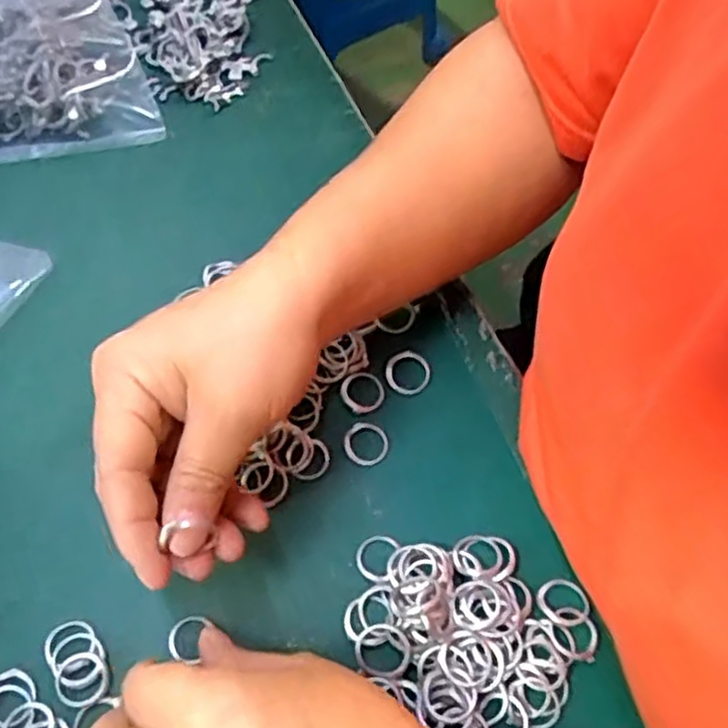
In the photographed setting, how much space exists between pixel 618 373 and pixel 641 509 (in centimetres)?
4.5

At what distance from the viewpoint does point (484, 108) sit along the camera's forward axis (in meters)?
0.310

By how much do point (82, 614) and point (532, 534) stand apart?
0.199 metres

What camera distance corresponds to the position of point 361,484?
1.102 feet

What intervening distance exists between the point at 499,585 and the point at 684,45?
211mm

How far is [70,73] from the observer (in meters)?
0.444

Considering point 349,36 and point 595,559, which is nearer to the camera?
point 595,559

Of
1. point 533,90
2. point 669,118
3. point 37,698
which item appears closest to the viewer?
point 669,118

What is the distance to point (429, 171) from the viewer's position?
0.298 metres

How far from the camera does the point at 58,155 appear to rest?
1.422ft

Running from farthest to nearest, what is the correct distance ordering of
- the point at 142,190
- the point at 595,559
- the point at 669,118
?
the point at 142,190 → the point at 595,559 → the point at 669,118

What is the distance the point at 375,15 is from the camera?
1266 mm

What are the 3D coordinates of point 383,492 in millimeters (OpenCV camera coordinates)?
(9, 60, 334)

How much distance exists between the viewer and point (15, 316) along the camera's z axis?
0.372 m

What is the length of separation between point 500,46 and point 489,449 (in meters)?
0.182

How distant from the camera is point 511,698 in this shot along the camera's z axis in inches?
11.23

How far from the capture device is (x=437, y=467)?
0.341 meters

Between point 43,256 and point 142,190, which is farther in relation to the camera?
point 142,190

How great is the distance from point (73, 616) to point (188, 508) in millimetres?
103

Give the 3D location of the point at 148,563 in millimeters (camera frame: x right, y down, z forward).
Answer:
(-73, 68, 241)

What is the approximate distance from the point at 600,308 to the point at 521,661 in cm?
14.6

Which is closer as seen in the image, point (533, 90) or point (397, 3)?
point (533, 90)

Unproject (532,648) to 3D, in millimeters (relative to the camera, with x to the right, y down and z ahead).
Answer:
(70, 117, 297)
